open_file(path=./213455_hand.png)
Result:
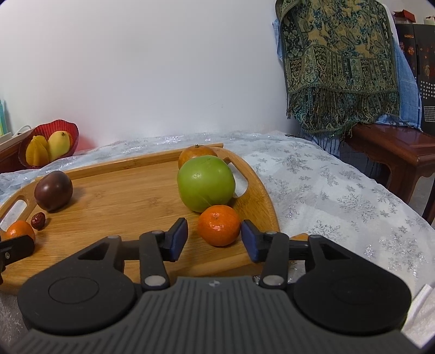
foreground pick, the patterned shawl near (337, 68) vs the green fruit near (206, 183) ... the green fruit
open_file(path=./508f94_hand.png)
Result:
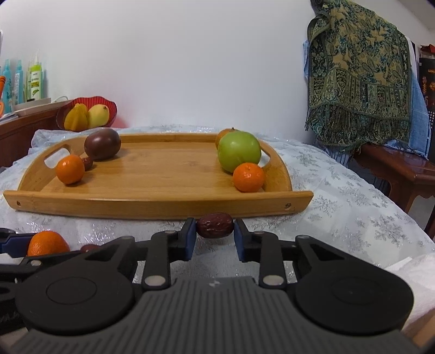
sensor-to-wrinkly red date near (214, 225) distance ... 13.5cm
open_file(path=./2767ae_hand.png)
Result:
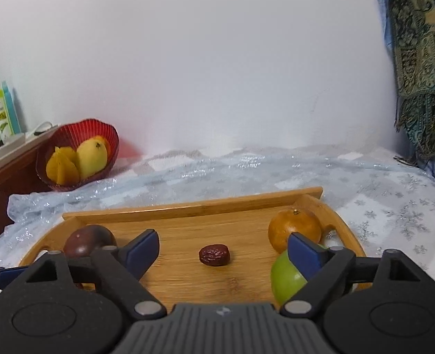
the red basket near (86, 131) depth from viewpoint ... 61.1cm
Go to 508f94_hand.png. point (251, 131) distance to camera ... 74.8cm
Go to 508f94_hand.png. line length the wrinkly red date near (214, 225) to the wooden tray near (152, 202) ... 7.3cm
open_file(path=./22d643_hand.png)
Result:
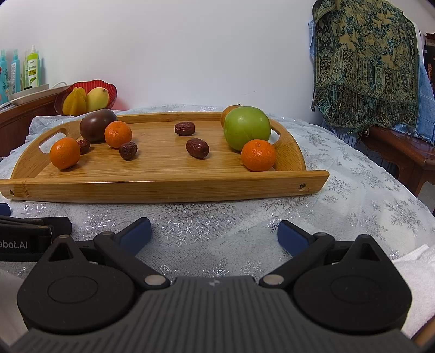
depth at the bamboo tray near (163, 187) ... 16.5cm
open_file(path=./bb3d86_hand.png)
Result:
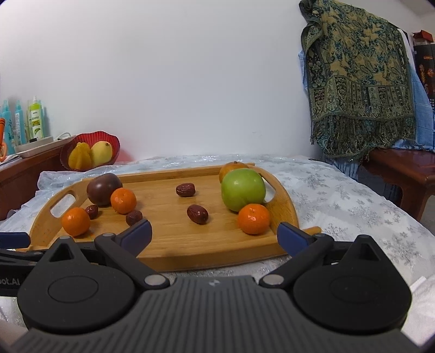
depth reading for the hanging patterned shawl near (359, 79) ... 55.4cm
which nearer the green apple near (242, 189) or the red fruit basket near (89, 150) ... the green apple
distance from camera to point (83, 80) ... 63.4cm
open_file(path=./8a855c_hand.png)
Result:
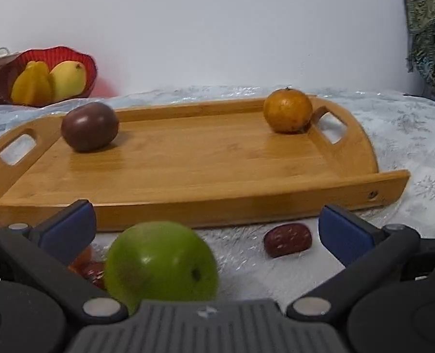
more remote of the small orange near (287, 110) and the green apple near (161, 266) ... the small orange
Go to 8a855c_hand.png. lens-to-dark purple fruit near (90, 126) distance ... 36.4cm
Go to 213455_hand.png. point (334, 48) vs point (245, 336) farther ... point (334, 48)
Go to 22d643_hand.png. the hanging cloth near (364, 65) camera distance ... 51.0cm
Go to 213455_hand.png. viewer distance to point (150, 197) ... 24.7cm
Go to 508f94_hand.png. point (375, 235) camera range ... 18.0cm
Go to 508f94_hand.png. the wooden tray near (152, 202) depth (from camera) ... 18.0cm
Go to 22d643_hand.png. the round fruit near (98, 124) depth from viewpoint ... 26.1cm
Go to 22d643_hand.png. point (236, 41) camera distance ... 58.9cm
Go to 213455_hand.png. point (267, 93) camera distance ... 64.8cm
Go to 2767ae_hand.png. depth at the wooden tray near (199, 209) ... 33.3cm
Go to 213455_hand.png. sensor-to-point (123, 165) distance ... 32.7cm
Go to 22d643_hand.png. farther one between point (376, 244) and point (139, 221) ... point (139, 221)
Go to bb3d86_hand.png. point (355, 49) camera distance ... 52.8cm
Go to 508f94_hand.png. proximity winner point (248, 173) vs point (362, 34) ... point (248, 173)
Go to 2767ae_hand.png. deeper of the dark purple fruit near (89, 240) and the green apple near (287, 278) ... the dark purple fruit
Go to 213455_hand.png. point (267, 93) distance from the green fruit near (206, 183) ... 57.4cm
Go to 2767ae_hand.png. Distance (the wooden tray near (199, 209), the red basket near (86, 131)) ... 45.7cm
